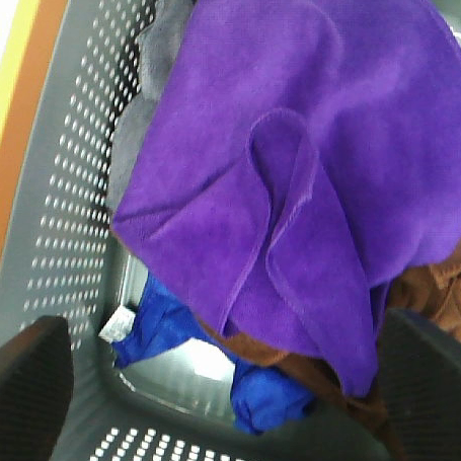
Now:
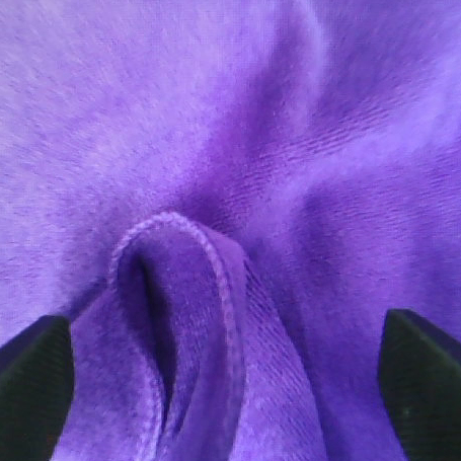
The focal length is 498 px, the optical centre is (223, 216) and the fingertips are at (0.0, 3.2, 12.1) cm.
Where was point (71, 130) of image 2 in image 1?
[226, 78]
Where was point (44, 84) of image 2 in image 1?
[216, 55]
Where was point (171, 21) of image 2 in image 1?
[272, 28]
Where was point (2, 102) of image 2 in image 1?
[199, 62]
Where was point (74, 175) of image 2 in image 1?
[226, 100]
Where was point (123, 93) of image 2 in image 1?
[249, 60]
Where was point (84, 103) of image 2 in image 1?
[233, 64]
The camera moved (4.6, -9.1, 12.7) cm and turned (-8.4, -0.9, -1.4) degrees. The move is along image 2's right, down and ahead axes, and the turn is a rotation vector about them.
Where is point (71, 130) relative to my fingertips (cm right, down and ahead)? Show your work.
In image 1: (226, 78)
Lens distortion: small
With the camera's turn undone = (226, 78) rotated by (8.4, 0.9, 1.4) degrees = (239, -4)
Disparity in x = 239 - 71 = 168 px
Pixels from centre = 239 - 223 = 16 px
Depth = (focal length × move right - pixels from centre × move ahead) / disparity = (498 × 4.6 - 16 × 12.7) / 168 = (2290.8 - 203.2) / 168 = 2087.6 / 168 = 12.4 cm
Right of the camera = (x - centre x) × depth / focal length = (71 - 223) × 12.4 / 498 = -3.8 cm
Down from the camera = (y - centre y) × depth / focal length = (130 - 216) × 12.4 / 498 = -2.1 cm
Offset = (right, down, depth) - fingertips = (-3.8, -2.1, 12.4) - (0.0, 3.2, 12.1) = (-3.8, -5.3, 0.3) cm
Between the fingers? no
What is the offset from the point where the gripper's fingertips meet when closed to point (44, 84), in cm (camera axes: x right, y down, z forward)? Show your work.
In image 1: (216, 55)
Lens distortion: small
With the camera's turn undone = (216, 55) rotated by (8.4, 0.9, 1.4) degrees = (229, -30)
Disparity in x = 229 - 44 = 185 px
Pixels from centre = 229 - 223 = 6 px
Depth = (focal length × move right - pixels from centre × move ahead) / disparity = (498 × 4.6 - 6 × 12.7) / 185 = (2290.8 - 76.2) / 185 = 2214.6 / 185 = 12.0 cm
Right of the camera = (x - centre x) × depth / focal length = (44 - 223) × 12.0 / 498 = -4.3 cm
Down from the camera = (y - centre y) × depth / focal length = (84 - 216) × 12.0 / 498 = -3.2 cm
Offset = (right, down, depth) - fingertips = (-4.3, -3.2, 12.0) - (0.0, 3.2, 12.1) = (-4.3, -6.4, -0.1) cm
Between the fingers? no
